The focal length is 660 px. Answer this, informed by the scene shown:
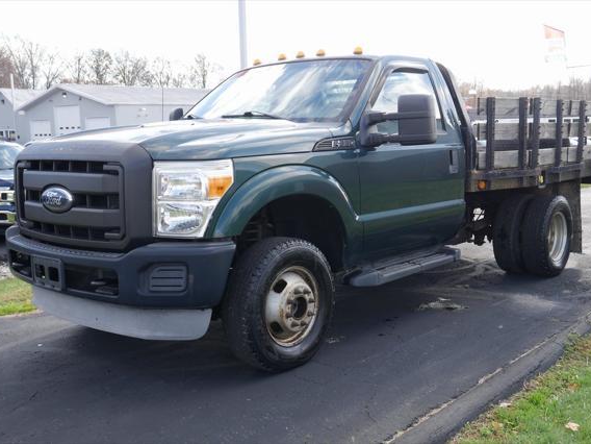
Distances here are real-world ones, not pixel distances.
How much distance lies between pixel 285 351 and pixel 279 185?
109 centimetres

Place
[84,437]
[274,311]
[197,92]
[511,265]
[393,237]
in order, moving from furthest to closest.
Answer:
[197,92], [511,265], [393,237], [274,311], [84,437]

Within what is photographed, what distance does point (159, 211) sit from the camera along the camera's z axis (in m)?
3.83

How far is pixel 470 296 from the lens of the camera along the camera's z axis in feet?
20.9

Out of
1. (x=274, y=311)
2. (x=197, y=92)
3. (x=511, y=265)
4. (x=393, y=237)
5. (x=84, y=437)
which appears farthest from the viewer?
(x=197, y=92)

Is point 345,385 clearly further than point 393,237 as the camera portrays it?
No

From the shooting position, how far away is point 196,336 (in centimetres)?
400

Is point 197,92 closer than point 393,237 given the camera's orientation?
No

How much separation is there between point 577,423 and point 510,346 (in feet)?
4.38

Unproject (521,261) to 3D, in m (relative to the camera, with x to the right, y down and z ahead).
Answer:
(2.39, 0.41, 6.93)

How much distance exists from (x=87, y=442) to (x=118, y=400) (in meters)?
0.53

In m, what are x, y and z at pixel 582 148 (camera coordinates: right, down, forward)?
(3.24, -0.83, 7.43)

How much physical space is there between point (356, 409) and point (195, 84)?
2933 inches

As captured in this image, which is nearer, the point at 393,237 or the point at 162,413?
the point at 162,413

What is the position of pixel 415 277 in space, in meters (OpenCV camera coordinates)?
(1.31, 0.61, 7.19)

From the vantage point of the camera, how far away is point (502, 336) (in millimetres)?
5084

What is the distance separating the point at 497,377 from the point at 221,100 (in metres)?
3.22

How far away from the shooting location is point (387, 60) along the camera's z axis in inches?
211

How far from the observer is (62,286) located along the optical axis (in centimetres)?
411

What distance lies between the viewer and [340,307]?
6047 mm

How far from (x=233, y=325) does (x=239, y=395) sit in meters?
0.42

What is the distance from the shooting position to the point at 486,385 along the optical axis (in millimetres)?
4069

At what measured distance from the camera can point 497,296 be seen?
6334 millimetres
